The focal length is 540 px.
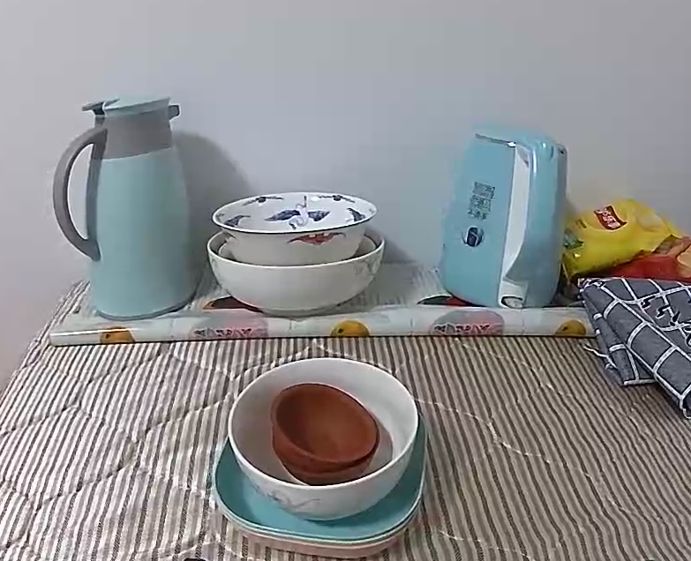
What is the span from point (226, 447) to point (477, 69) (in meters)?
0.540

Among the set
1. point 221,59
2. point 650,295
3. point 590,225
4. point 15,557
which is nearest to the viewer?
point 15,557

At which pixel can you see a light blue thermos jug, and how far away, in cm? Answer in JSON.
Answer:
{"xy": [133, 213], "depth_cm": 54.2}

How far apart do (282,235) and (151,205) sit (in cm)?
15.2

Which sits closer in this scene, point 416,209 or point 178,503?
point 178,503

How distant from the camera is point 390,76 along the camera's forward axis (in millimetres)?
643

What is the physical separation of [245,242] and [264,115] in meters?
0.200

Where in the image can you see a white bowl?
[332, 486]

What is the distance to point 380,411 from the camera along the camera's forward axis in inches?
14.22

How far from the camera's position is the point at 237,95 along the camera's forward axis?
636 millimetres

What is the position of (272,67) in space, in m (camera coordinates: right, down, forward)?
(-0.094, -0.264, 0.627)

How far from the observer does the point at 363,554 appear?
30.6cm

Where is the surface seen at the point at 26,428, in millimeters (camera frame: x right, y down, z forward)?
(-298, 114, 424)

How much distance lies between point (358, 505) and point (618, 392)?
12.94 inches

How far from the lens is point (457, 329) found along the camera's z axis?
0.555 m

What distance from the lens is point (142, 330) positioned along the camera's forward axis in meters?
0.536

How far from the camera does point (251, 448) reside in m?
0.325

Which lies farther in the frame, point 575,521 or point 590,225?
point 590,225

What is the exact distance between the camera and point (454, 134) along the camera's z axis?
67.7cm
